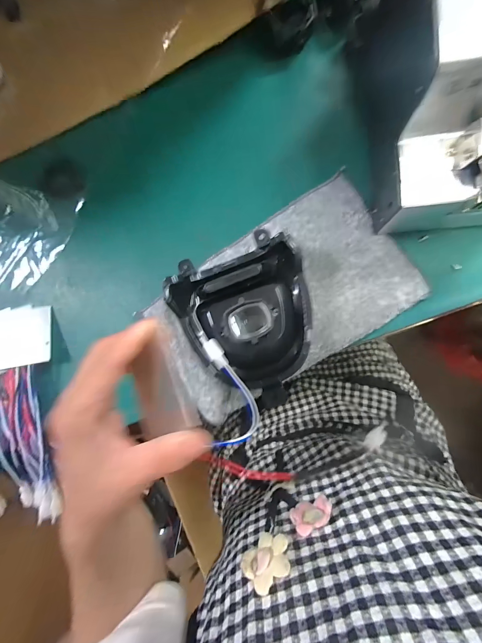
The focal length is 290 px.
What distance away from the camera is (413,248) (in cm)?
29.8

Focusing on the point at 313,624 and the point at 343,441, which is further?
the point at 343,441

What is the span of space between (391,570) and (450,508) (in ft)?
0.226

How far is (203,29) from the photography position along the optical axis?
314 millimetres

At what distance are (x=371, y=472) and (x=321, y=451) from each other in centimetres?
6.8

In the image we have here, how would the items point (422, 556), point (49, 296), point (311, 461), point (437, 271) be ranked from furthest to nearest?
point (49, 296) → point (311, 461) → point (437, 271) → point (422, 556)

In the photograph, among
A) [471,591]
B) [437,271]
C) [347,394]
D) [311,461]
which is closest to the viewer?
[471,591]

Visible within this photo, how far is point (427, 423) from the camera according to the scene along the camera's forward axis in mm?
460

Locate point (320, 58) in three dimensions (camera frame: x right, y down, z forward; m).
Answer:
(0.085, -0.279, 0.312)

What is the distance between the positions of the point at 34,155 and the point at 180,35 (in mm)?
221

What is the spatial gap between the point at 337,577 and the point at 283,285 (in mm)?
231

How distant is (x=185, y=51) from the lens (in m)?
0.318

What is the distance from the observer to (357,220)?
11.76 inches

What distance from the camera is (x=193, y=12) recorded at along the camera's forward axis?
31.4cm

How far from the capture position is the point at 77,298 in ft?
1.166

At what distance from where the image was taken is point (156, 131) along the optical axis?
0.339 m

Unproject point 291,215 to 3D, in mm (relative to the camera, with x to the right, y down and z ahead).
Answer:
(54, -113, 313)

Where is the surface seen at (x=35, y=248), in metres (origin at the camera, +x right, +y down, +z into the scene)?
(-0.253, -0.090, 0.362)

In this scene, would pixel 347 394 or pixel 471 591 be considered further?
pixel 347 394

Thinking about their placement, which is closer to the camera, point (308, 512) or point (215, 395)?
point (308, 512)

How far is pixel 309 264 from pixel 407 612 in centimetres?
26.9

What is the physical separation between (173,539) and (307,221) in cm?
82.9

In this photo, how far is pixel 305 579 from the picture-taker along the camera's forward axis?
0.206 meters
